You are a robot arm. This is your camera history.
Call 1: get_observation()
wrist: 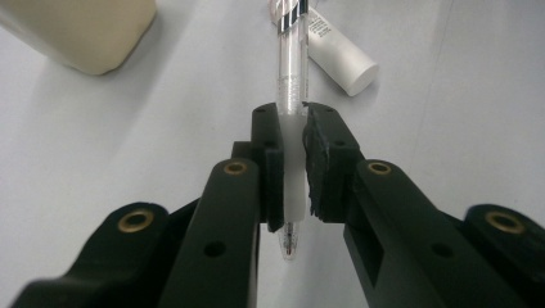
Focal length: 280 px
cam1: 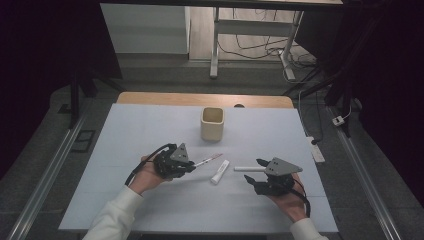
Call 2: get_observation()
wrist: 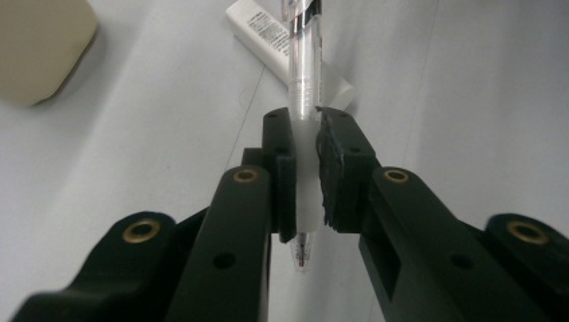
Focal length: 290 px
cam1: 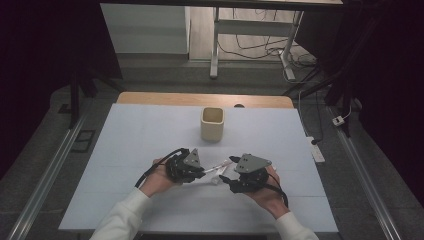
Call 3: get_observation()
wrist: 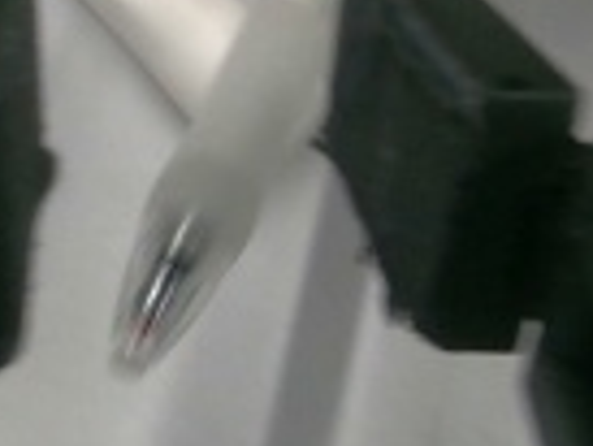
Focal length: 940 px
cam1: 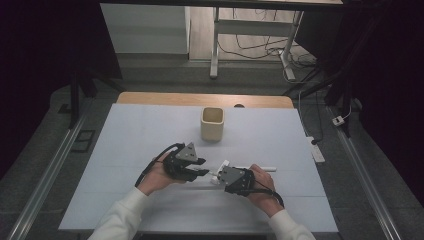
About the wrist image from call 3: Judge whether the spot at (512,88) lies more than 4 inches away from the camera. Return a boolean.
false
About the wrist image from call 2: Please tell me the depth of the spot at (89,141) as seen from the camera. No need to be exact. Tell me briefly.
Maybe 7 inches.
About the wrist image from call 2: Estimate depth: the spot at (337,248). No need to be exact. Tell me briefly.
Estimated at 6 inches.
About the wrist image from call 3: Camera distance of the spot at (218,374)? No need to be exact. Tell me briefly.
Estimated at 7 inches.
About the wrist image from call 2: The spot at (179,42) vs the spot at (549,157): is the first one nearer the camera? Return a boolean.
false
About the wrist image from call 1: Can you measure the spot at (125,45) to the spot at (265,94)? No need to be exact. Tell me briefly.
4 inches
